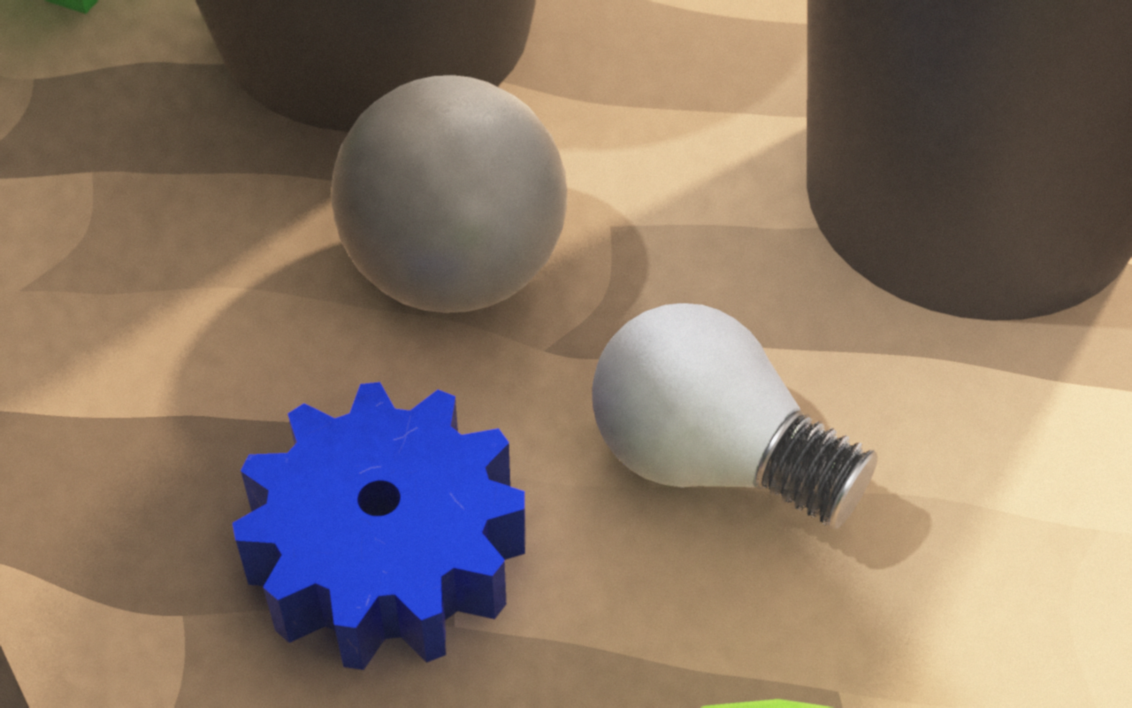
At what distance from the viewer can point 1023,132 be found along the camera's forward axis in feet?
0.809

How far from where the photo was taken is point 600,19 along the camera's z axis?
0.338 metres

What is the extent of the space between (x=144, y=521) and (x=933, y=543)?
125 millimetres

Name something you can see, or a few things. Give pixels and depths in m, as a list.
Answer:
- bulb (719, 414): 0.248 m

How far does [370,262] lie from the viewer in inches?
10.63

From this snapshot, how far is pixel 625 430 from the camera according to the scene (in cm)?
25.2

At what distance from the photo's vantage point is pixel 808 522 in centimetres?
26.4

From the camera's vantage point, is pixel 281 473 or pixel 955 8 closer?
pixel 955 8

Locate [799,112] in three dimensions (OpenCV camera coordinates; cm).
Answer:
(4.5, -4.7, 32.2)

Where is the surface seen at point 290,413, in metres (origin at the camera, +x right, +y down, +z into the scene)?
(-0.043, 0.009, 0.260)

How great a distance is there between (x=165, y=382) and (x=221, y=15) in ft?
0.229

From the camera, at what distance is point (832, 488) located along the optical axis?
24.6 centimetres

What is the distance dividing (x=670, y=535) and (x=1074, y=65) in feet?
0.306

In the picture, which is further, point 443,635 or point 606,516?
point 606,516

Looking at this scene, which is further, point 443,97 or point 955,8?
point 443,97

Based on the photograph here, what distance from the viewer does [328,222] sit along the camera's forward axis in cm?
30.3

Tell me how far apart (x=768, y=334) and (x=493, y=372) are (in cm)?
4.8

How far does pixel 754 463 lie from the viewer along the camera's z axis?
250mm
